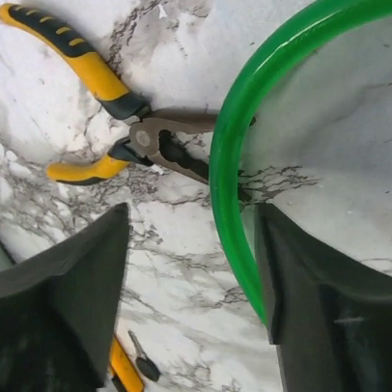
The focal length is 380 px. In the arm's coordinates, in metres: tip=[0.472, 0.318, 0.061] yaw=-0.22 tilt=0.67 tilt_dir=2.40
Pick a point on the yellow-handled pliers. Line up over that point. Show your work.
Yellow-handled pliers: pixel (92, 64)
Where the gripper would land: (228, 182)
Error right in the image ≈ -0.080 m
Error up in the image ≈ 0.040 m
Image right, in the arm's axes = (cos(yaw), sin(yaw)) = (cos(-0.22), sin(-0.22)) = (0.976, -0.218)
Image up, in the arm's axes = (-sin(yaw), cos(yaw)) = (0.218, 0.976)
Move = error right × image right + error up × image up = -0.080 × (0.976, -0.218) + 0.040 × (0.218, 0.976) = (-0.069, 0.056) m
Goal = tip + move = (0.472, 0.318) + (-0.069, 0.056) = (0.403, 0.374) m
Distance to move = √((-0.069)² + 0.056²) = 0.089 m
Lined up already (within 0.02 m)? 0.089 ≥ 0.02, so no
